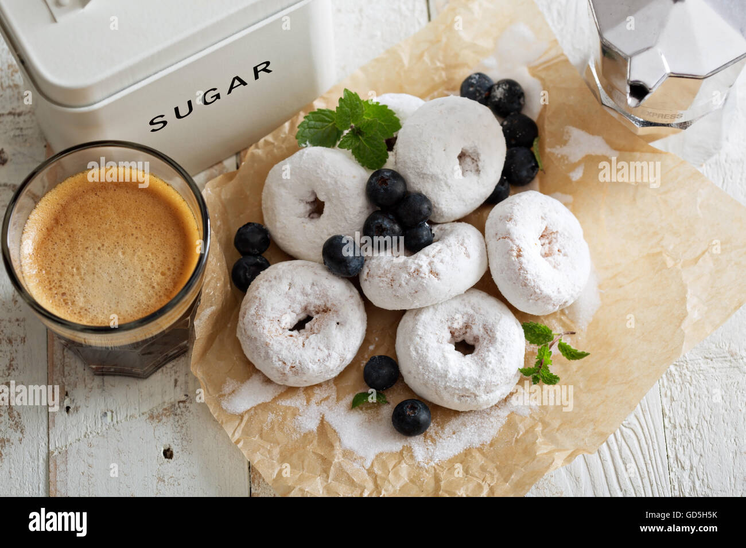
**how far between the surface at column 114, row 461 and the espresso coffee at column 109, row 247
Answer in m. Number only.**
0.099

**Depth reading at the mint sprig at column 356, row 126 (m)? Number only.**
0.473

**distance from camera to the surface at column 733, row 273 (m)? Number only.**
0.472

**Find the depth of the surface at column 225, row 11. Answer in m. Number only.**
0.429

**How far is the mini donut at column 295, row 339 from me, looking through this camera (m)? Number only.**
0.456

